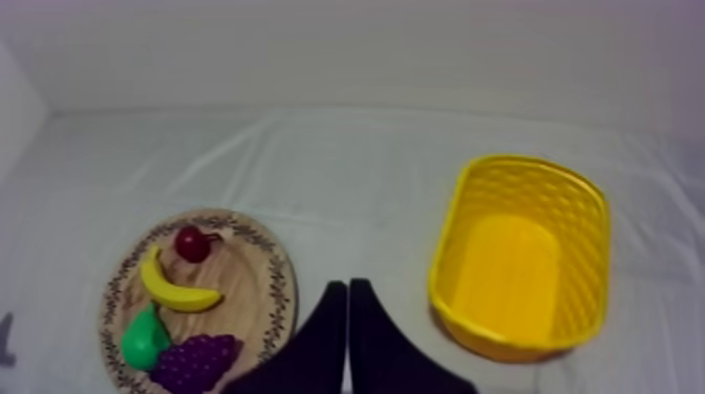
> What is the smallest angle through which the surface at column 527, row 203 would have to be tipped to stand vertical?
approx. 11 degrees
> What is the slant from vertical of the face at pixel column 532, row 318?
approx. 89 degrees
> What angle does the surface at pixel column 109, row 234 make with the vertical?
approx. 90 degrees
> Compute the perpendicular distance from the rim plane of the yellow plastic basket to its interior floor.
approx. 103 millimetres
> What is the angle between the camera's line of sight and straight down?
approx. 36 degrees
